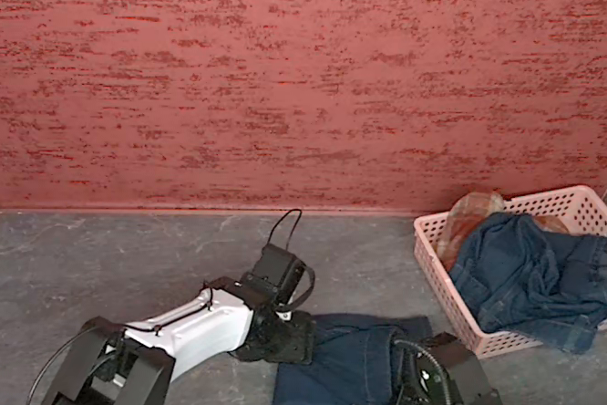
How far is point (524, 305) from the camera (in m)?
1.02
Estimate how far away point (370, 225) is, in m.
1.23
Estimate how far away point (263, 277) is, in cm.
84.3
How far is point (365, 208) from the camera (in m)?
1.27
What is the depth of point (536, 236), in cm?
105.9
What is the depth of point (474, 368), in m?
0.71
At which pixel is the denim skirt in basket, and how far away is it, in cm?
(517, 274), 104.0 cm
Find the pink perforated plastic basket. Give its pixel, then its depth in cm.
(584, 214), 118.9 cm
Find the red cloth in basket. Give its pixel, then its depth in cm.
(473, 205), 111.0 cm
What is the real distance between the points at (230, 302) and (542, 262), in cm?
56.3
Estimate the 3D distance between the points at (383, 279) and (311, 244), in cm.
14.8
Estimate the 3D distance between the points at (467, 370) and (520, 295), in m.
0.38
